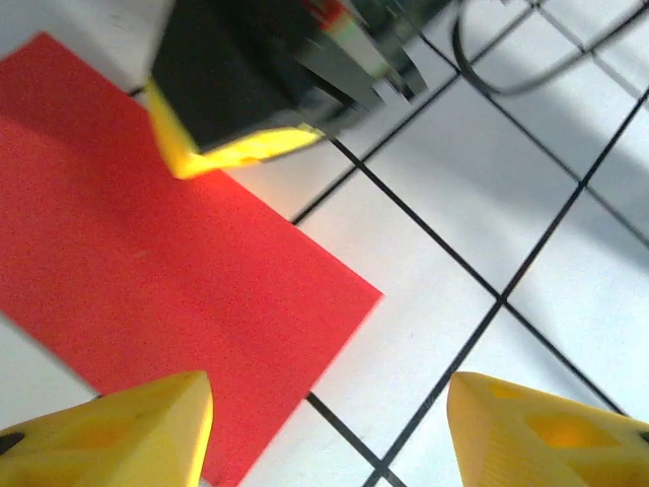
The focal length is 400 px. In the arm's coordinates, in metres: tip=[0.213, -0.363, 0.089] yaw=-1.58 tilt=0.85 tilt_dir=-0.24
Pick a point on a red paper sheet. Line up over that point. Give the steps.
Red paper sheet: at (145, 274)
Where the gripper would land: (279, 393)
Gap right in the image ≈ -0.059 m
Gap up in the image ≈ 0.047 m
Image right, in the arm's axes = (cos(yaw), sin(yaw)) = (cos(-1.58), sin(-1.58)) = (-0.009, -1.000)
Image up, in the arm's axes = (-sin(yaw), cos(yaw)) = (1.000, -0.009)
Move = gap right × image right + gap up × image up = -0.059 × (-0.009, -1.000) + 0.047 × (1.000, -0.009) = (0.048, 0.059) m
Goal = tip + move = (0.213, -0.363) + (0.048, 0.059) = (0.261, -0.304) m
Length of the move = √(0.048² + 0.059²) = 0.076 m
Already lined up (within 0.02 m)? 0.076 ≥ 0.02, so no
